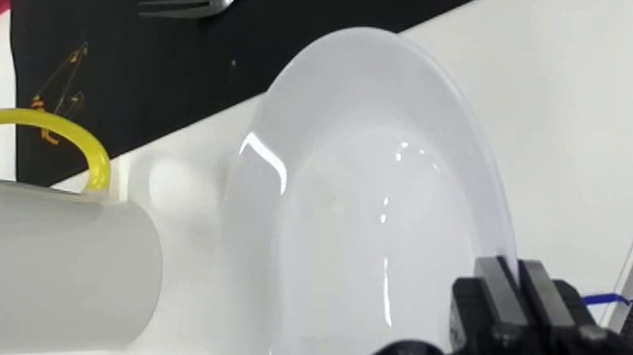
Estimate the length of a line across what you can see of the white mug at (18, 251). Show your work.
Physical size ≈ 11.6 cm
Endpoints: (12, 109), (23, 353)
Size in the image = √((23 − 12)² + (353 − 109)²) = 244 px
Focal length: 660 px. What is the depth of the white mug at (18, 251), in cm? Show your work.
Distance from the camera = focal length × physical size ÷ size in the image = 660 × 11.6 ÷ 244 = 31.4 cm
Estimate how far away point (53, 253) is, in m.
0.293
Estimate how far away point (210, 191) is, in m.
0.332
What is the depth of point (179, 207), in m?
0.344
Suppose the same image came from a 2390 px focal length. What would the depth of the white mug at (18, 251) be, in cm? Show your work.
Distance from the camera = focal length × physical size ÷ size in the image = 2390 × 11.6 ÷ 244 = 113.6 cm
